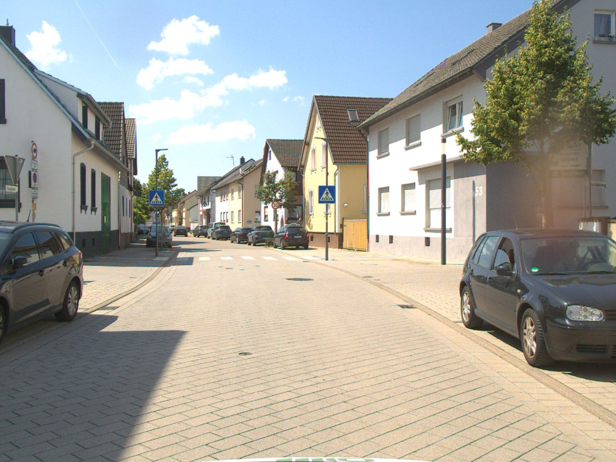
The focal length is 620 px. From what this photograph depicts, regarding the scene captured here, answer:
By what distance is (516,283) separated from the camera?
755cm

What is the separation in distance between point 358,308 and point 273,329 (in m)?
2.89

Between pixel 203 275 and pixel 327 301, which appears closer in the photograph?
pixel 327 301

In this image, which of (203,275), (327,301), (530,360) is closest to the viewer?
(530,360)

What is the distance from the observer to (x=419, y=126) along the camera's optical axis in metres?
27.7

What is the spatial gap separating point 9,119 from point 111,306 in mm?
14572

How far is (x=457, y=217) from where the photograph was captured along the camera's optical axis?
24.2 meters

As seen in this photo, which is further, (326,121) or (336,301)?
(326,121)

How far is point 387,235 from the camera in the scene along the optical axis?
31973mm

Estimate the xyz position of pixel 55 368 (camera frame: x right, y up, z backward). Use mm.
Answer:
(-2709, -1404, -6612)

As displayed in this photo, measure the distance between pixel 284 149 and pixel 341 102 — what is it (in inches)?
535

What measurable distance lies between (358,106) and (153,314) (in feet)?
112

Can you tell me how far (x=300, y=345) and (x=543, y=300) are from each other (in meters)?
2.88

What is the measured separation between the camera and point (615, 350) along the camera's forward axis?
6363mm

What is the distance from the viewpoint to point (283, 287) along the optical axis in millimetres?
14700

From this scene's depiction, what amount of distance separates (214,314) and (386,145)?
23.3 meters

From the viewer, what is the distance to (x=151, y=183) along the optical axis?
37.5 m

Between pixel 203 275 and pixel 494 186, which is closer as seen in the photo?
pixel 203 275

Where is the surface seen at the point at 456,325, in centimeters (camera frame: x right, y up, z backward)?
(229, -139, -969)

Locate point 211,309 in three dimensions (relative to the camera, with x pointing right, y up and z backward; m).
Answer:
(-1.73, -1.34, -11.06)

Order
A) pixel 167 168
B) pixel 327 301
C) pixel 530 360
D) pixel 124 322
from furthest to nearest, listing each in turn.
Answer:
1. pixel 167 168
2. pixel 327 301
3. pixel 124 322
4. pixel 530 360

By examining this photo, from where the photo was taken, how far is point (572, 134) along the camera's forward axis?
14905 mm

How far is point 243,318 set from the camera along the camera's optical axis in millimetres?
9848
